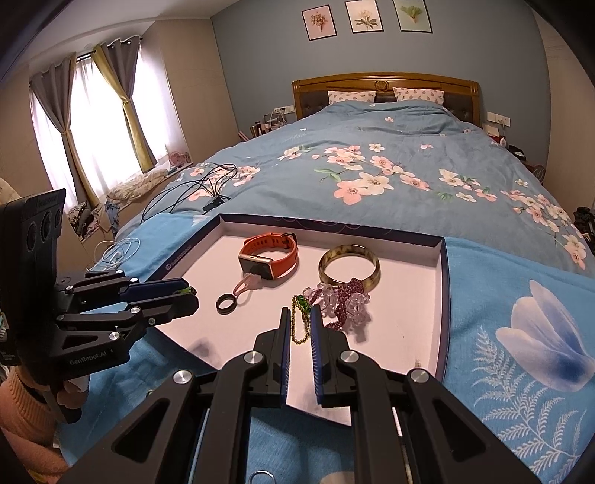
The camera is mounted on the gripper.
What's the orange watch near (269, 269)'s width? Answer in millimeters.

63

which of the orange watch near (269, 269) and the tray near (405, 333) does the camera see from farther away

orange watch

